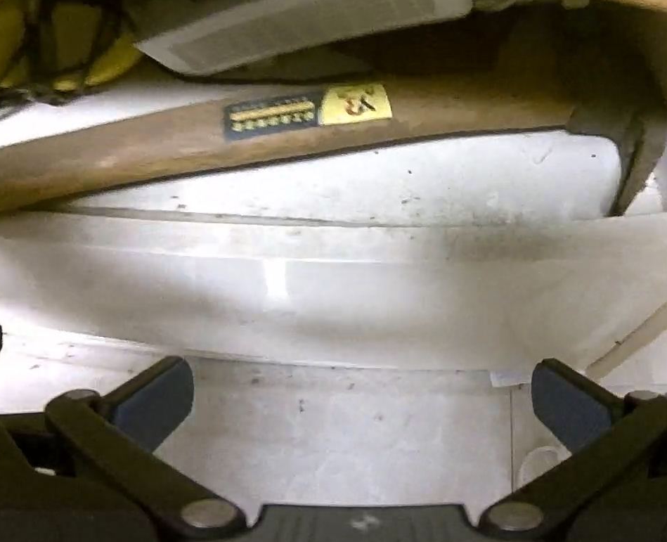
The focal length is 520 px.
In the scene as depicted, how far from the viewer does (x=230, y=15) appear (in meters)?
0.187

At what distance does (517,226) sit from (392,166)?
0.054m

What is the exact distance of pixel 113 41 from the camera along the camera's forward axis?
0.209m

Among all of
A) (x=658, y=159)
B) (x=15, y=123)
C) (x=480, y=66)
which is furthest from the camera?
(x=15, y=123)

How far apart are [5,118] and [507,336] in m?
0.279

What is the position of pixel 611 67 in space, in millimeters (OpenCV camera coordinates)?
(124, -90, 197)

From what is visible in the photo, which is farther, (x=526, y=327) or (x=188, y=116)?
(x=526, y=327)

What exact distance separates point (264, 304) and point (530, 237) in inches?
4.52

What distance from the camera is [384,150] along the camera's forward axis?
0.675 feet

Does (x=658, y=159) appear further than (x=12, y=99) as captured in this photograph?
No

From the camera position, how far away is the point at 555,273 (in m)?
0.182

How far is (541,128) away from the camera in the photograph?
20.9cm

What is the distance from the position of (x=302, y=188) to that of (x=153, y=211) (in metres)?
0.061

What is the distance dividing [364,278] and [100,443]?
135mm

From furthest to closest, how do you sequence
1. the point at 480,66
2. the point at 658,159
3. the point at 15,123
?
1. the point at 15,123
2. the point at 480,66
3. the point at 658,159

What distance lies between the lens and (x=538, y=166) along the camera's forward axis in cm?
20.2

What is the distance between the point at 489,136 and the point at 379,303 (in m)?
0.084

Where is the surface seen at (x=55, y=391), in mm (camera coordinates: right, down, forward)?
(-213, 94, 353)

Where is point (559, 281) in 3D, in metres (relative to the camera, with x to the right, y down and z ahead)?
(0.086, 0.005, 0.187)

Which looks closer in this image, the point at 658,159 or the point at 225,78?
the point at 658,159

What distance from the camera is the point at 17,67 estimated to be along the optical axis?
0.200m

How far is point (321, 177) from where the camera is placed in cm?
20.1

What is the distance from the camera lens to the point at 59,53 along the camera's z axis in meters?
0.200
